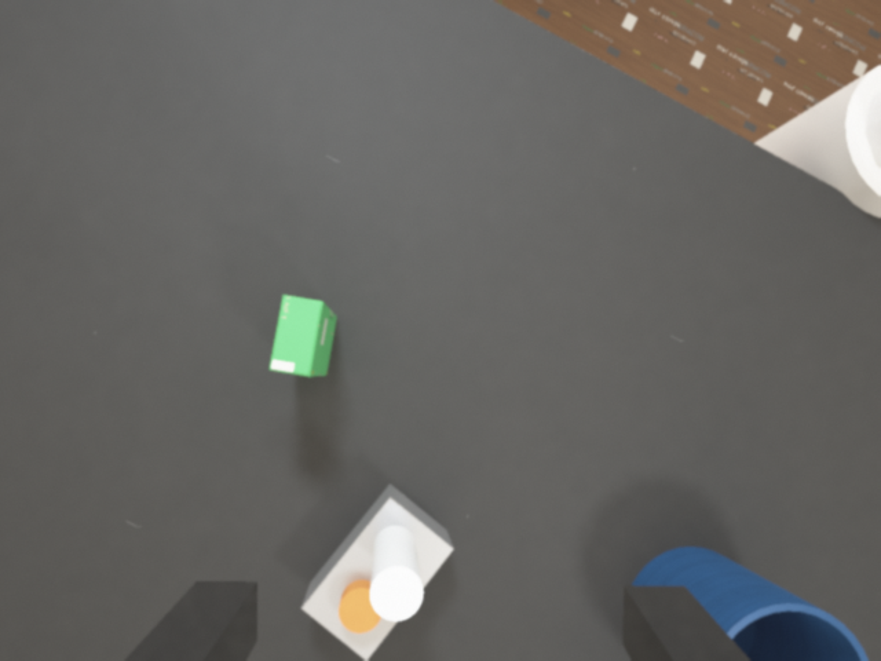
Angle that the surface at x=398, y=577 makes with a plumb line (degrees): 90
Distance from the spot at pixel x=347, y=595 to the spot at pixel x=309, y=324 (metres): 0.12
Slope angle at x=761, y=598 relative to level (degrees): 90
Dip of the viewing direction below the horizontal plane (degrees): 83
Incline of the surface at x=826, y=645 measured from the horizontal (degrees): 90
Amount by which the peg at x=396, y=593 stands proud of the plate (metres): 0.06
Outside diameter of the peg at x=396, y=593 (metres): 0.02
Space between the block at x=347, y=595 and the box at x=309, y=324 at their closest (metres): 0.07
